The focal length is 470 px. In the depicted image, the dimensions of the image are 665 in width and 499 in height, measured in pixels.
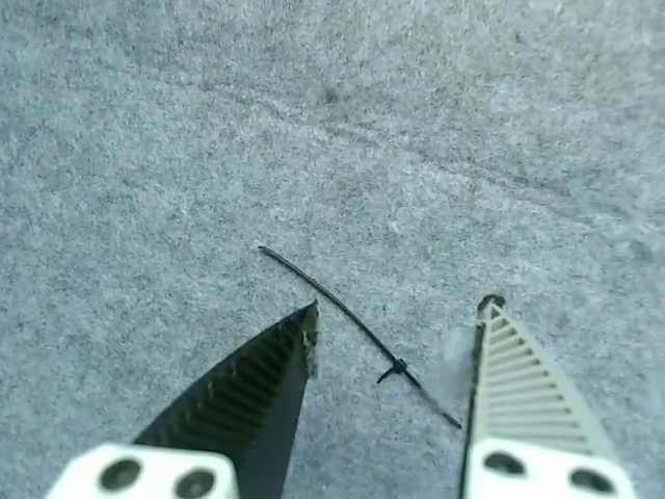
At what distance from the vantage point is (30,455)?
0.767ft

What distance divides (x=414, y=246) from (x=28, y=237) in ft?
0.581

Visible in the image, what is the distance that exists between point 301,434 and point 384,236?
94 millimetres

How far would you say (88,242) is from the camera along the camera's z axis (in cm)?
21.3

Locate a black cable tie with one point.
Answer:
[360, 322]

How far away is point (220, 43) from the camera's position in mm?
187

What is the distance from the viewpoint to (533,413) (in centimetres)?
9.0

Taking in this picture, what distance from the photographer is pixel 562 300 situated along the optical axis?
0.571ft

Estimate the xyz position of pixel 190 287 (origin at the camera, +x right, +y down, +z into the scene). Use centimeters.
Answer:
(-6.2, 1.7, 20.5)

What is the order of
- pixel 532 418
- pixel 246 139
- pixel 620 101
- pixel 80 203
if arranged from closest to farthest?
pixel 532 418 → pixel 620 101 → pixel 246 139 → pixel 80 203

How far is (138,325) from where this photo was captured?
214 millimetres

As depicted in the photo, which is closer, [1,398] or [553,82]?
[553,82]

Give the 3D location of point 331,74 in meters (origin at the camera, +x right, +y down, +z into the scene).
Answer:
(0.000, -0.067, 0.180)

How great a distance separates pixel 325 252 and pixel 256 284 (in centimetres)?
3.4

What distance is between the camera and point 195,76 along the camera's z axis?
19.1 centimetres

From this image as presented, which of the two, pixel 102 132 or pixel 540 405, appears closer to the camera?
pixel 540 405

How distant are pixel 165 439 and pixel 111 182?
153mm

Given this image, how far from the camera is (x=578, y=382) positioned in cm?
17.7
